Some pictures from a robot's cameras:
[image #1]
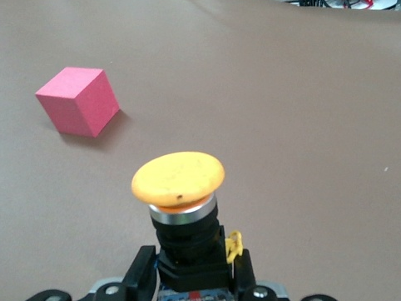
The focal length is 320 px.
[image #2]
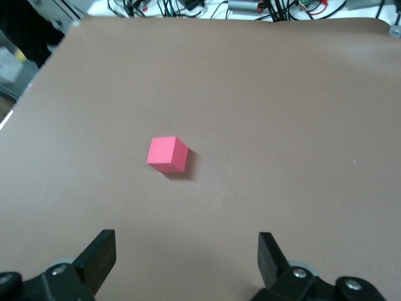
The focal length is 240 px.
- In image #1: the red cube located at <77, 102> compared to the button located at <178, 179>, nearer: button
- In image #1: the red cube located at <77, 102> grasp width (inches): 3.3
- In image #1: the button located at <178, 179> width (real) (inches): 1.4
